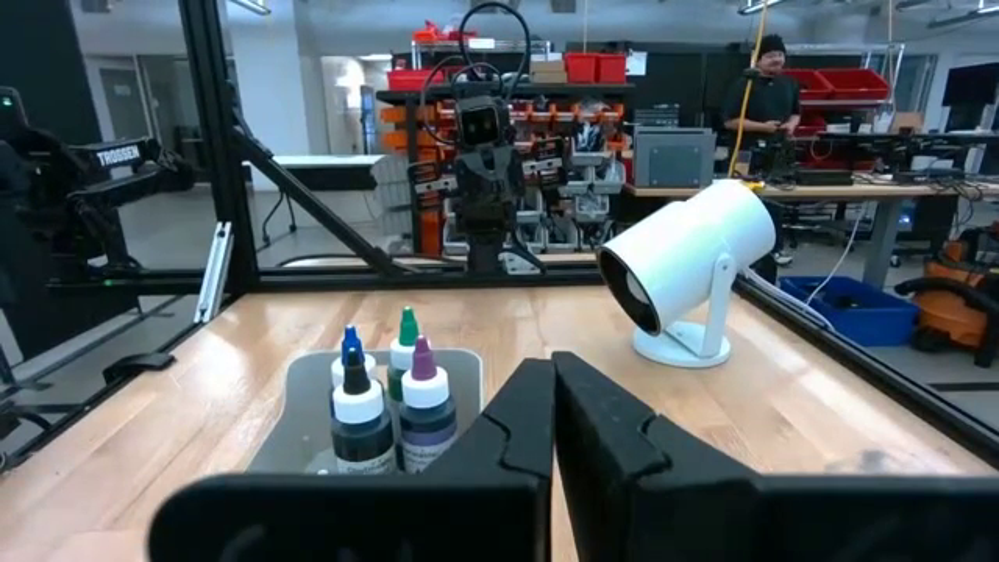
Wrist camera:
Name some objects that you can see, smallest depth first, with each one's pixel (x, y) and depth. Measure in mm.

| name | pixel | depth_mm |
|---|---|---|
| gray plastic bin | [300, 441] | 396 |
| white projector lamp | [682, 255] | 474 |
| red plastic bin | [581, 67] | 2104 |
| red plastic bin | [611, 67] | 2124 |
| gray metal box | [664, 156] | 2184 |
| orange vacuum cleaner | [957, 294] | 2195 |
| blue plastic crate | [881, 319] | 2267 |
| red plastic bin | [398, 80] | 2462 |
| red plastic bin | [831, 163] | 2648 |
| red plastic bin | [810, 125] | 2916 |
| red plastic bin | [846, 83] | 3095 |

